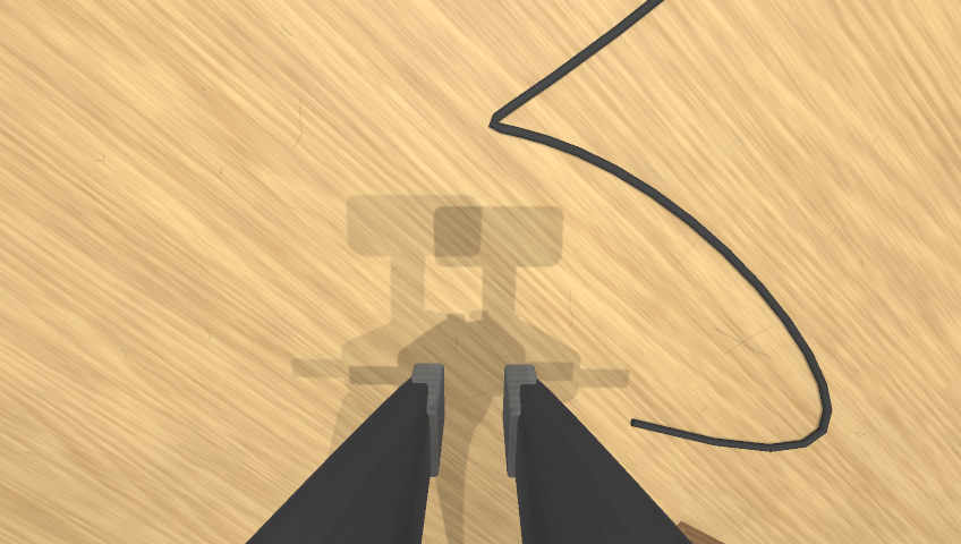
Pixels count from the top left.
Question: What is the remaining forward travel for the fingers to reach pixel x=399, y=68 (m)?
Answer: 0.094m.

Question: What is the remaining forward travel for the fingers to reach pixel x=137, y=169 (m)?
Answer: 0.095m.

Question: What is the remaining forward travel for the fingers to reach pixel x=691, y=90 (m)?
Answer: 0.094m.

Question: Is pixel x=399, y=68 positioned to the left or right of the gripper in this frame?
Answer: Left.

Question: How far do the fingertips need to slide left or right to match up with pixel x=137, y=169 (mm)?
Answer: Probably 150mm to the left.

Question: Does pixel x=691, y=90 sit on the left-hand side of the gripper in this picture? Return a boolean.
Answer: False

